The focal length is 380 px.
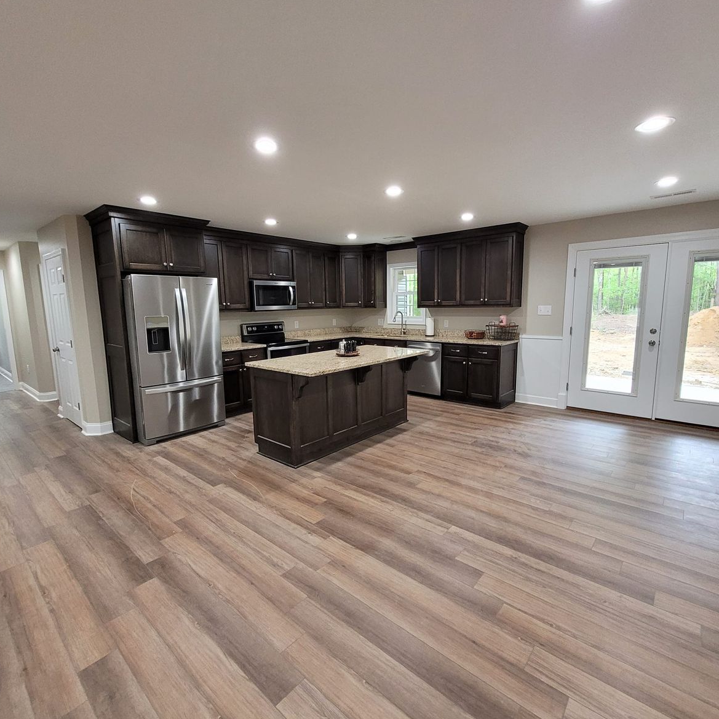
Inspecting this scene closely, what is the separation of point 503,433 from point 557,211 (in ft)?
8.72

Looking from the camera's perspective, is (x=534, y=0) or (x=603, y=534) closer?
(x=534, y=0)

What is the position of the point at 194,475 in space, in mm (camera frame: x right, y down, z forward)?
(-1461, 1022, 3341)

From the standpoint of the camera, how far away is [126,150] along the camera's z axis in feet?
8.15

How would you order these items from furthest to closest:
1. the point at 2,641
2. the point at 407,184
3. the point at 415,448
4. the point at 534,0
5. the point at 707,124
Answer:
the point at 415,448
the point at 407,184
the point at 707,124
the point at 2,641
the point at 534,0

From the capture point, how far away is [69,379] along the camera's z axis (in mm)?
4758

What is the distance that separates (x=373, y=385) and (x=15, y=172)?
3.46 metres

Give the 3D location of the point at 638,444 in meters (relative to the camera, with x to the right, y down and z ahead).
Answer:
(2.84, 0.87, 3.86)

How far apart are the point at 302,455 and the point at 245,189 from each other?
8.05 feet

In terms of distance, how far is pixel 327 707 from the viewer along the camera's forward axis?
140cm

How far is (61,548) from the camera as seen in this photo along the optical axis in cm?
238

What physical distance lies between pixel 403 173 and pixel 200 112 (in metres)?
1.59

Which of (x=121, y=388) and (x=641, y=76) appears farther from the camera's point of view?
(x=121, y=388)

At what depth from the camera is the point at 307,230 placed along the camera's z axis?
5.41m

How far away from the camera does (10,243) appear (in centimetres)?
593

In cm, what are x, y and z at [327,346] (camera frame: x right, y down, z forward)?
(-57, -22, 672)

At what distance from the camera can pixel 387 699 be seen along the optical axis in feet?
4.66

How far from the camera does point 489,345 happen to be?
16.9ft

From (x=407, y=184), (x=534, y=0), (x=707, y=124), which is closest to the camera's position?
(x=534, y=0)

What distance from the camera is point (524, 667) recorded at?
1.55m

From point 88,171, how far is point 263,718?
3.47 metres

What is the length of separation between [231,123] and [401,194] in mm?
1889

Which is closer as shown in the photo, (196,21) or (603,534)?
(196,21)
